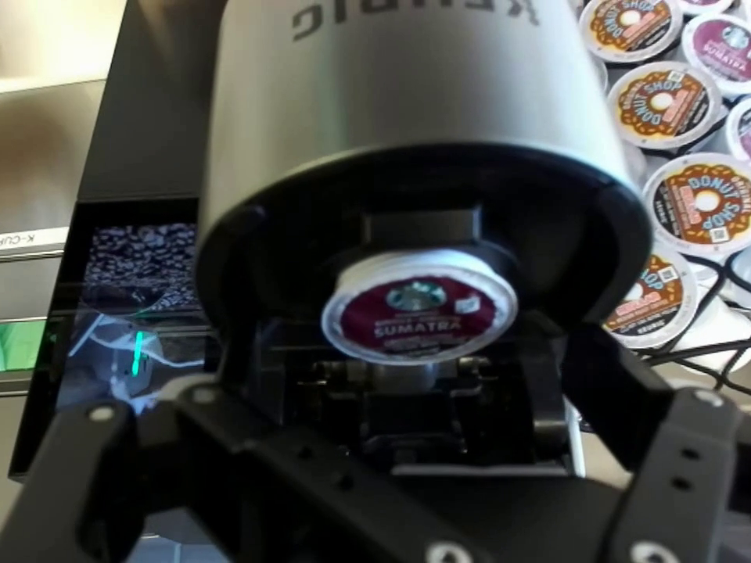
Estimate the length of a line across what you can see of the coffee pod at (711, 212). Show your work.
Real span ≈ 5.0 cm
Endpoints: (687, 154), (729, 253)
Apparent span = √((729 − 687)² + (253 − 154)²) = 108 px
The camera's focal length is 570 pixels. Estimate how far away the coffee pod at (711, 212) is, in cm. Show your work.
Distance from the camera = focal length × real span ÷ apparent span = 570 × 5.0 ÷ 108 = 26.4 cm
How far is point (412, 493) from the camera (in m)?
0.089
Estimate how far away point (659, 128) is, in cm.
28.6
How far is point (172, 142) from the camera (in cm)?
27.9
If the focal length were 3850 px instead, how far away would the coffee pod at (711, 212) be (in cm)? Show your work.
Distance from the camera = focal length × real span ÷ apparent span = 3850 × 5.0 ÷ 108 = 178.2 cm
